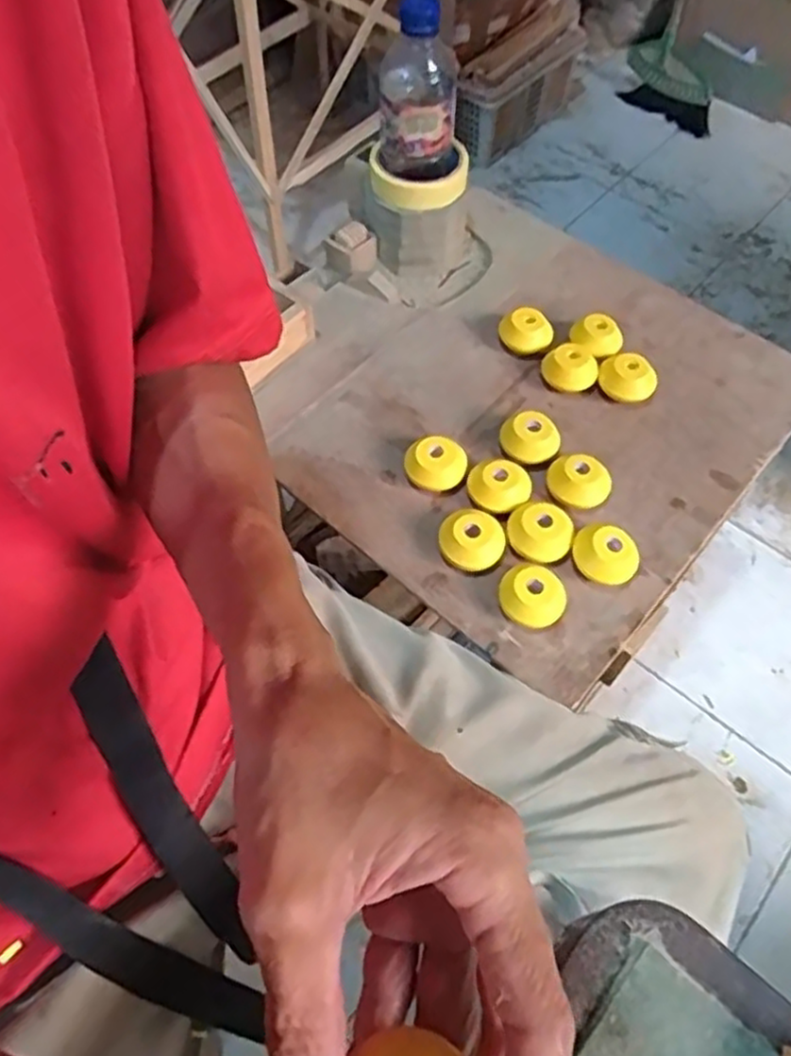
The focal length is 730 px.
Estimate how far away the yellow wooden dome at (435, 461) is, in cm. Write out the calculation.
Edge pixels: (403, 464), (468, 464)
Physical span ≈ 5.3 cm
Span in pixels = 468 - 403 = 65 px
Depth = focal length · physical span / span in pixels = 730 · 5.3 / 65 = 59.5 cm
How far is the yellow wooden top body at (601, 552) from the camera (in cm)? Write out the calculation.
Edge pixels: (571, 555), (640, 555)
Physical span ≈ 5.2 cm
Span in pixels = 640 - 571 = 69 px
Depth = focal length · physical span / span in pixels = 730 · 5.2 / 69 = 55.0 cm
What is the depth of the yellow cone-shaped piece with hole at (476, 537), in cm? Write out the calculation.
Edge pixels: (437, 541), (506, 541)
Physical span ≈ 5.2 cm
Span in pixels = 506 - 437 = 69 px
Depth = focal length · physical span / span in pixels = 730 · 5.2 / 69 = 55.0 cm
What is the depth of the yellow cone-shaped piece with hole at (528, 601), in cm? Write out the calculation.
Edge pixels: (497, 597), (567, 597)
Physical span ≈ 5.1 cm
Span in pixels = 567 - 497 = 70 px
Depth = focal length · physical span / span in pixels = 730 · 5.1 / 70 = 53.2 cm
